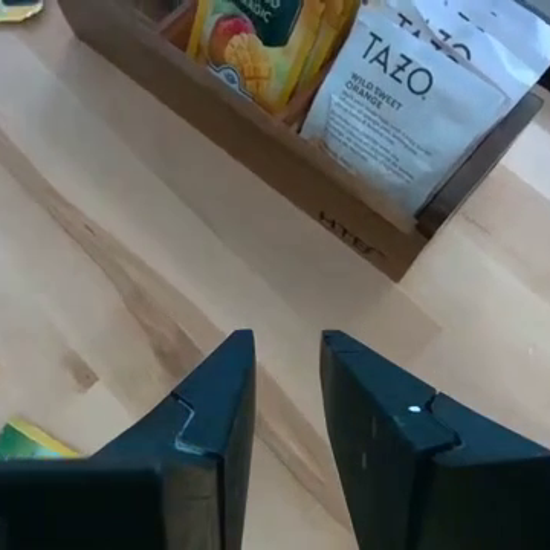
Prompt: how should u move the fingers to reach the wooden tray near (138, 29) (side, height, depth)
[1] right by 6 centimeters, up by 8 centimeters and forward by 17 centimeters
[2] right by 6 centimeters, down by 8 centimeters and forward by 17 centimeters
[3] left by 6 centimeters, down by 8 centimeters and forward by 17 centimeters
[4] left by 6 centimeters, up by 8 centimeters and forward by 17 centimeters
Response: [4] left by 6 centimeters, up by 8 centimeters and forward by 17 centimeters

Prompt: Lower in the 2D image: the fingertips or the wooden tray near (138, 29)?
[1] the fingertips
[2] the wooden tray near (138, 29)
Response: [1] the fingertips

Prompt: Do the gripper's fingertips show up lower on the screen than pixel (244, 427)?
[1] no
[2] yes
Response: [1] no

